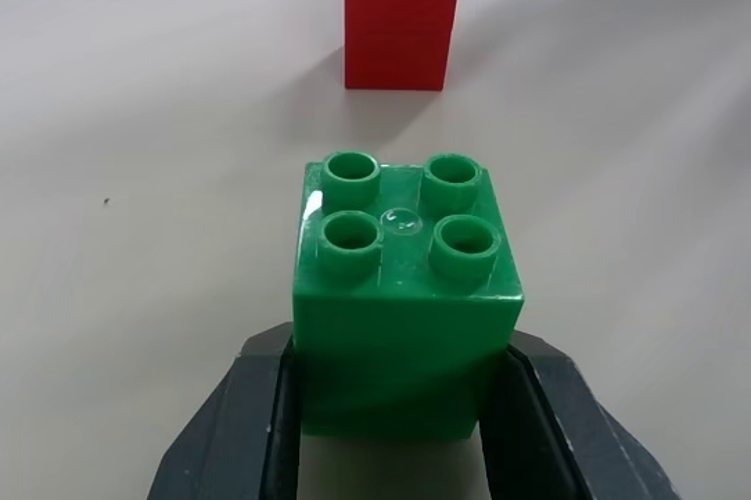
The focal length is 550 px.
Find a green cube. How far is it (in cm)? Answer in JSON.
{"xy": [409, 298], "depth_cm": 7.6}
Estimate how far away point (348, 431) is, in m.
0.089
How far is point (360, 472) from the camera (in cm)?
8.9
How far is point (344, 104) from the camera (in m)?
0.171
